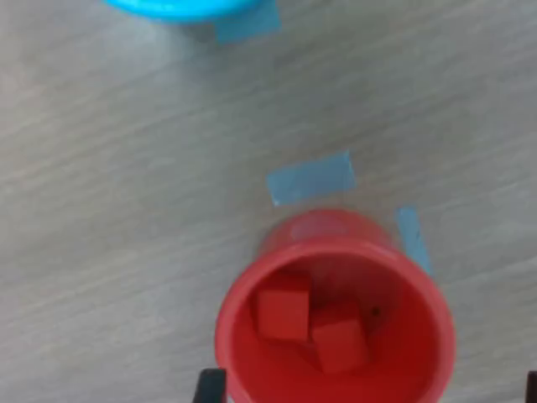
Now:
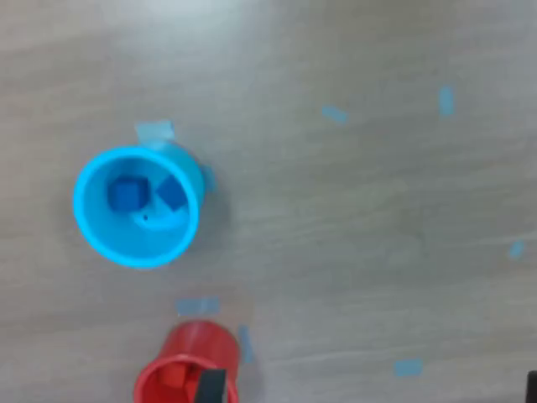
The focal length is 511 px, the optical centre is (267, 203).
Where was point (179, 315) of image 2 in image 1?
[277, 206]
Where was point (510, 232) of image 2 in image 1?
out of view
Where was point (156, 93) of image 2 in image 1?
out of view
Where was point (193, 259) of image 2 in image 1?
[293, 81]
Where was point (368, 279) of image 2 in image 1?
out of view
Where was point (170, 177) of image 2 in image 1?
out of view
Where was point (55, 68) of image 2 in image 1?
out of view
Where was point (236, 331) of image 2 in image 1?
[391, 223]
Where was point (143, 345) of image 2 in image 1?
[216, 278]
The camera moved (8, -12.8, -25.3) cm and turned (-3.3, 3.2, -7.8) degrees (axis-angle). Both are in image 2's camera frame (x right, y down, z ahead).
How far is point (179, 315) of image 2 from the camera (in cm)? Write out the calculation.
In image 1: (277, 206)
Lens distortion: small
Corrected for the turn = (277, 206) rotated by (3.3, -3.2, 7.8) degrees = (250, 176)
Disparity in y = 176 - 315 = -139 px
Pixels from centre = 176 - 203 = -27 px
Depth = (focal length * move down - pixels from centre * move ahead) / disparity = (511 * (-12.8) - (-27) * (-25.3)) / (-139) = (-6540.8 - 683.1) / (-139) = -7223.9 / (-139) = 52.0 cm
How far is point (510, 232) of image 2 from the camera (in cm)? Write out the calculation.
In image 1: out of view, so can't triangulate
Depth by eye ≈ 47.0 cm
